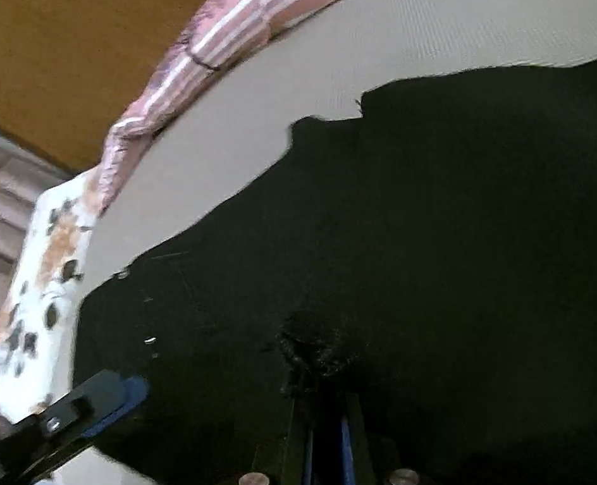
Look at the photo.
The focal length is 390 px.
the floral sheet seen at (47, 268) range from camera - 73.1 cm
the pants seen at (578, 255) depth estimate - 10.7 cm
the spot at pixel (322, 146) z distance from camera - 21.9 cm
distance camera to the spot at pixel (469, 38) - 20.8 cm
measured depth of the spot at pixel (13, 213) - 97.9 cm
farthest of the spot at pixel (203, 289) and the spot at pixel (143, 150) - the spot at pixel (143, 150)
